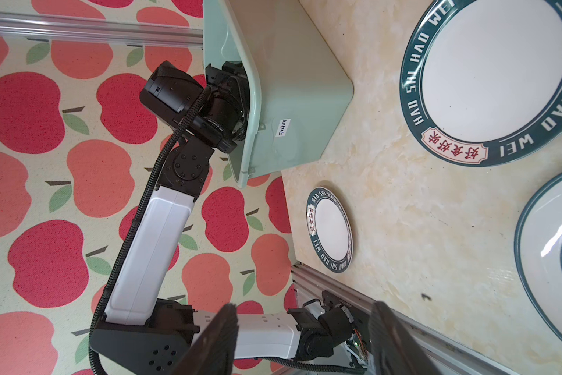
Operator: Should someone behind the camera, looking the same way, grab the lettered plate at (x=508, y=52) with their right or left hand if they want to reach across their body?
Robot: left
Operator: Which side edge of the image is the lettered plate at (x=508, y=52) not close to, left or right?
Robot: left
